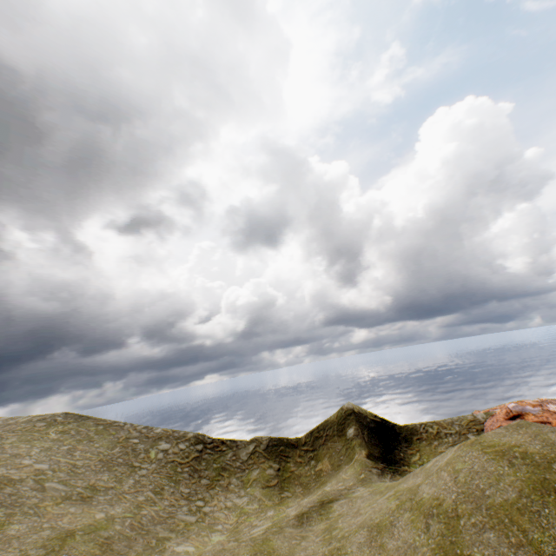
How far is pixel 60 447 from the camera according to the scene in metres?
23.1

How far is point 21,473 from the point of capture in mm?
17734

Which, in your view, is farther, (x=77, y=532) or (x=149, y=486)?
(x=149, y=486)

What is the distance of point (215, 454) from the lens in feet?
88.6

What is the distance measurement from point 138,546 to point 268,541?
713 centimetres

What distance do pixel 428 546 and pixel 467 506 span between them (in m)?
1.62

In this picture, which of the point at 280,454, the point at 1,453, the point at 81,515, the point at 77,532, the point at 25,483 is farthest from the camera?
the point at 280,454

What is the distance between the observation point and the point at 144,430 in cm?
2897

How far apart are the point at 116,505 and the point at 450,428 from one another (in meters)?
28.6

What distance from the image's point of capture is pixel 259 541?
12281mm

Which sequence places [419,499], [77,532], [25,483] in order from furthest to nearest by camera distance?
[25,483], [77,532], [419,499]

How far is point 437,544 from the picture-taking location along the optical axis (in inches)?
306

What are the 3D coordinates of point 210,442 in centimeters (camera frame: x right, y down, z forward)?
(-694, 1696, 2864)

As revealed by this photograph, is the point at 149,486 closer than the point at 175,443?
Yes

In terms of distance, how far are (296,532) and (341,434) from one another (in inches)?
574

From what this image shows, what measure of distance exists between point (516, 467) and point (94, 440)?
31398mm

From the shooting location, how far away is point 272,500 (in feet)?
70.6

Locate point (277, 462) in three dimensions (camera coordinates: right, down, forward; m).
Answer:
(-0.04, 17.26, 25.98)

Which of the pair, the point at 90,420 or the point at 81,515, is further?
the point at 90,420

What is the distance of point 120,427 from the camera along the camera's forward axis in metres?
28.9

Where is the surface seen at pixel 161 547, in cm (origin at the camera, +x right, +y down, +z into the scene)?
(-601, 1388, 1430)

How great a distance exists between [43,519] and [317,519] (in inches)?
544

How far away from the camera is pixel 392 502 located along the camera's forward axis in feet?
36.6
